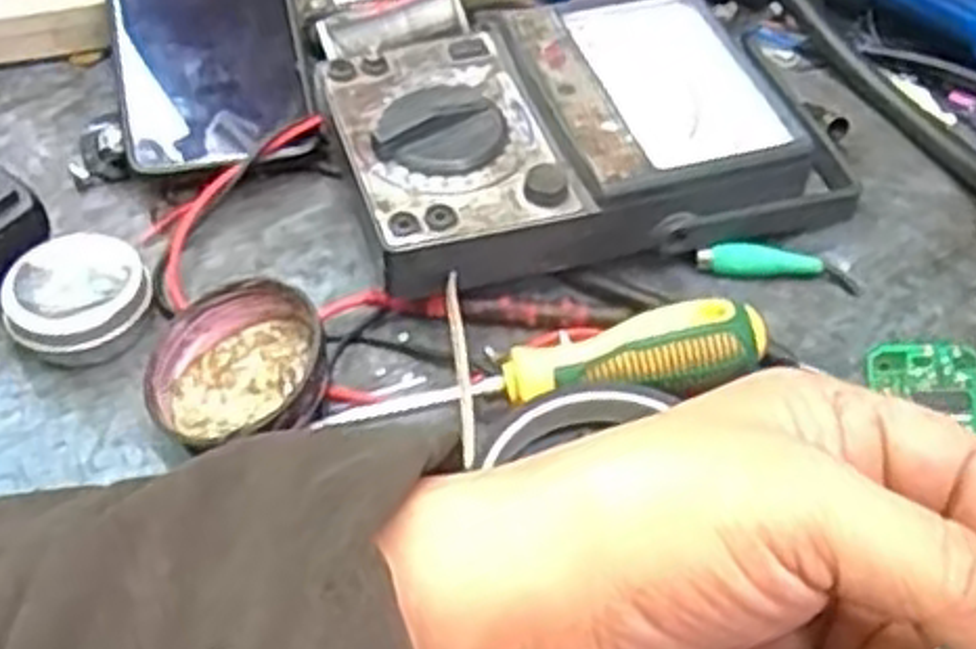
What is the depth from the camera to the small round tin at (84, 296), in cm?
43.7
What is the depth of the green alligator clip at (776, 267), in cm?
44.9
